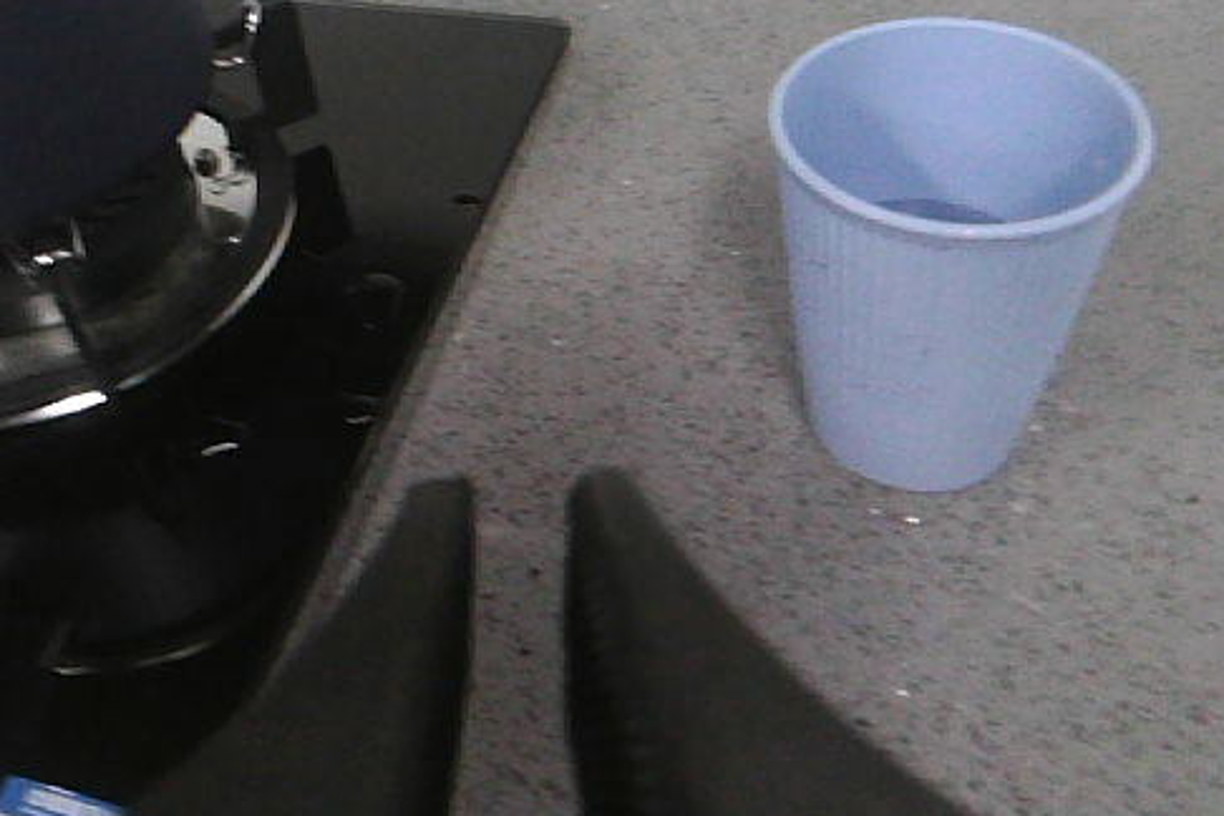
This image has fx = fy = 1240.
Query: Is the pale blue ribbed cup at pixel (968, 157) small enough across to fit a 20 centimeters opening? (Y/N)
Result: Y
